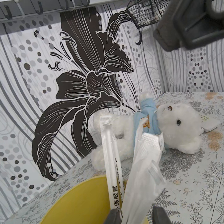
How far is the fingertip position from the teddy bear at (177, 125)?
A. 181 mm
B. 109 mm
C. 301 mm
C

